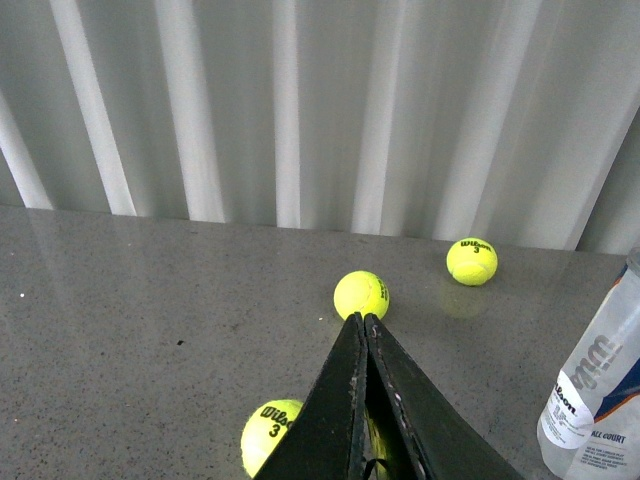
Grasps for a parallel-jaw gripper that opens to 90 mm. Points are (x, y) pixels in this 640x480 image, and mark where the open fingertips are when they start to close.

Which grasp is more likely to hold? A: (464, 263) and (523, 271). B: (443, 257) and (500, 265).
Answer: B

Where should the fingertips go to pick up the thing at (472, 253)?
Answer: [[445, 252], [498, 273]]

